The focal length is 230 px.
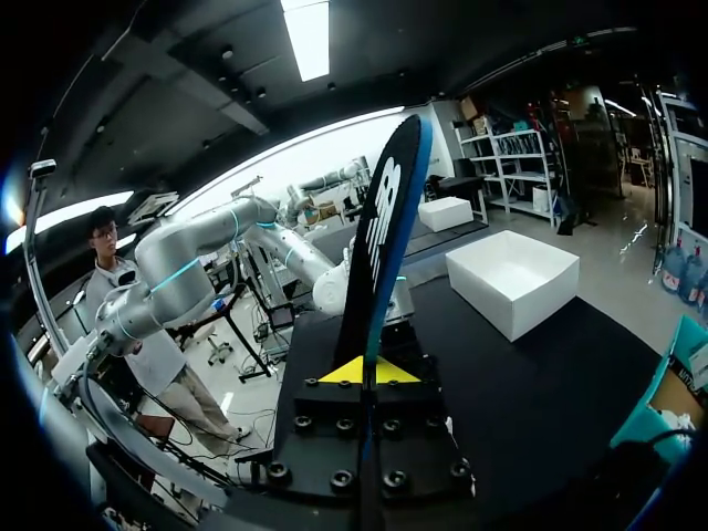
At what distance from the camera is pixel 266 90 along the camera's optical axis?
2641mm

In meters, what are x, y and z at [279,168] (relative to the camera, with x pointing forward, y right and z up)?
(4.151, -1.864, 2.113)

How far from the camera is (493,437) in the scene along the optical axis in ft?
1.050

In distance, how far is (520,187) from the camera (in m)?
3.481

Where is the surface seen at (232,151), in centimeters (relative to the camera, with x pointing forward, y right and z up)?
(381.3, -292.9, 257.7)

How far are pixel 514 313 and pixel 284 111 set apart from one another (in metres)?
5.125

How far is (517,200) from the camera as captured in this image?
3.552m

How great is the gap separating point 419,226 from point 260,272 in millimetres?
1505

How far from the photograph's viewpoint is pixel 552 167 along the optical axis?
7.327 feet

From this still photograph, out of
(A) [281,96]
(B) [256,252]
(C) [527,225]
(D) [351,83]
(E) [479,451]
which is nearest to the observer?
(E) [479,451]

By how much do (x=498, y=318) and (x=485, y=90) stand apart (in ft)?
16.030

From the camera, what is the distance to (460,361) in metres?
0.537

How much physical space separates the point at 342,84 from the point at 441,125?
2.256 metres

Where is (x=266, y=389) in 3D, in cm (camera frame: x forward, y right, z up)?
(170.5, -91.8, -103.2)

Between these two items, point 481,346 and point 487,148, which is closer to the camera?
point 481,346

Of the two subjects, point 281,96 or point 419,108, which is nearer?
point 281,96

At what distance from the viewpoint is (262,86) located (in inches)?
98.20

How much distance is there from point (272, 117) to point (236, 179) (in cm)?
152.1

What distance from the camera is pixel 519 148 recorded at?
2622 mm

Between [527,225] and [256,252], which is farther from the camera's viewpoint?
[527,225]

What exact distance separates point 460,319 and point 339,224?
3922 mm

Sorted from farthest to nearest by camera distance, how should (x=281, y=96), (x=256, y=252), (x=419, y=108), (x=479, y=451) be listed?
(x=419, y=108)
(x=281, y=96)
(x=256, y=252)
(x=479, y=451)

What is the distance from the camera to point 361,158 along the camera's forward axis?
4.981ft
